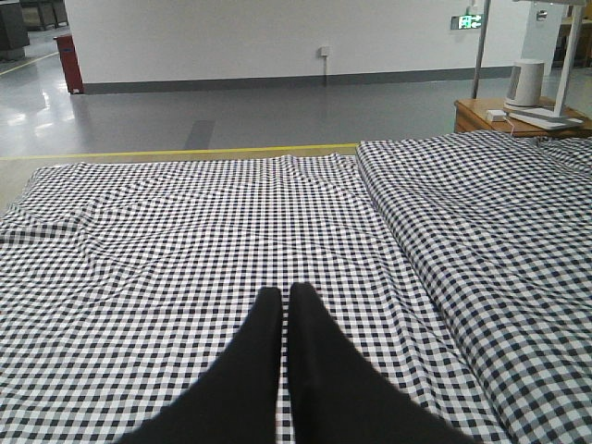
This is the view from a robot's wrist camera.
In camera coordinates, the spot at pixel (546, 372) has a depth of 22.3 inches.
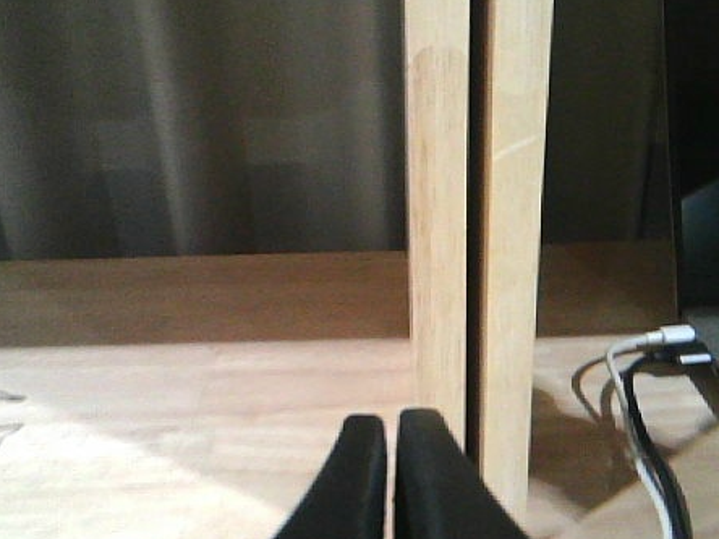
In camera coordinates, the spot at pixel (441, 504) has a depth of 2.9 inches.
